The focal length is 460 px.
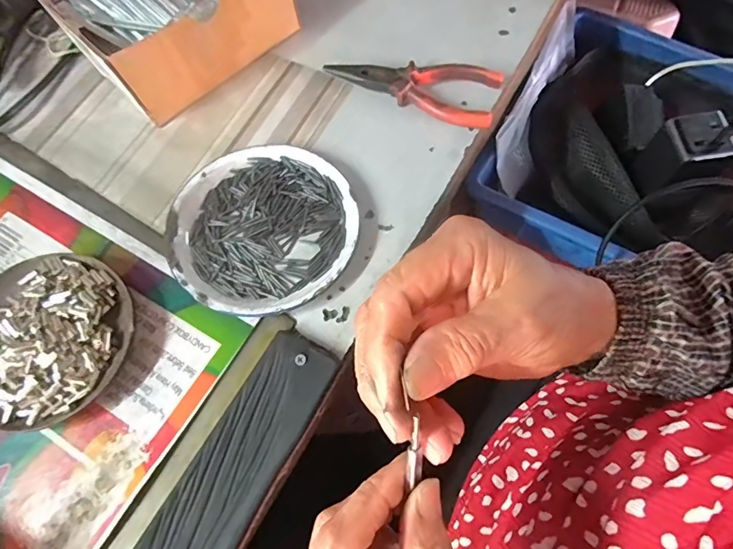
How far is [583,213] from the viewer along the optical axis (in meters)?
0.46

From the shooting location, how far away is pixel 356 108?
393 mm

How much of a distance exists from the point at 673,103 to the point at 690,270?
0.35 meters

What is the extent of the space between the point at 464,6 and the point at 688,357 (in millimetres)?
364

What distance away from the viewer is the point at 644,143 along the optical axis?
45.7 centimetres

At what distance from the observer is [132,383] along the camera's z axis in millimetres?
321

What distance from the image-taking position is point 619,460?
0.25 meters

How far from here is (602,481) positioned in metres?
0.25

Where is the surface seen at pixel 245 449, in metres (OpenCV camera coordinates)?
(-0.073, 0.108, 0.291)

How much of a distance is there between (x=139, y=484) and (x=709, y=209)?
58.8 centimetres

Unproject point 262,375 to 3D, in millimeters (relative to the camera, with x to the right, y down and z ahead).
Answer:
(-66, 65, 306)

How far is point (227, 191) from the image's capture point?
0.36 meters

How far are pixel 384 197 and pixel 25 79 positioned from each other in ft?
1.10

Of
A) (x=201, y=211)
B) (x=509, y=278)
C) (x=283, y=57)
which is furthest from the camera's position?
(x=283, y=57)

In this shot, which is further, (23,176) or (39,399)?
(23,176)

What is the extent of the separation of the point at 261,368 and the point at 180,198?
0.14 metres

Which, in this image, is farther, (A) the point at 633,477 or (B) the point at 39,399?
(B) the point at 39,399

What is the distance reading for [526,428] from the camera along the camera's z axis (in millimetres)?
357

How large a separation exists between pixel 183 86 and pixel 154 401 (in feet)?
0.81

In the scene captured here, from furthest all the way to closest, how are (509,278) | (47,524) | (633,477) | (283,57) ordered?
(283,57) > (47,524) > (633,477) > (509,278)

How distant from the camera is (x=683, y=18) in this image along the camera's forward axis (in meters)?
0.65

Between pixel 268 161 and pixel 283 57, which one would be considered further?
pixel 283 57

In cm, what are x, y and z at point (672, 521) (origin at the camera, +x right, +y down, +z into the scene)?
(14.1, 11.4, 20.2)
